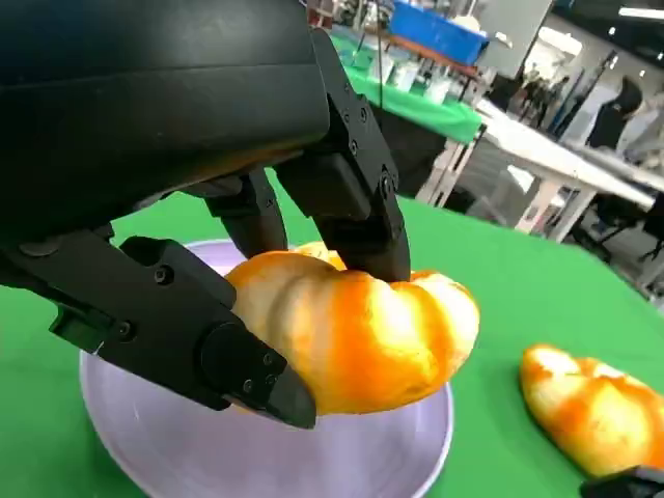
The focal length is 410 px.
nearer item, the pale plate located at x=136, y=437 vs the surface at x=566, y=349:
The pale plate located at x=136, y=437.
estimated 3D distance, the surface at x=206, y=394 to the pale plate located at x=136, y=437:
10.5 centimetres.
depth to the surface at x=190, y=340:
8.9 centimetres.
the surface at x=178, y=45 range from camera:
6.2 centimetres.
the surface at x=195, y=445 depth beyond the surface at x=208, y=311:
9.0 centimetres.
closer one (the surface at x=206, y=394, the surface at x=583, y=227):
The surface at x=206, y=394.
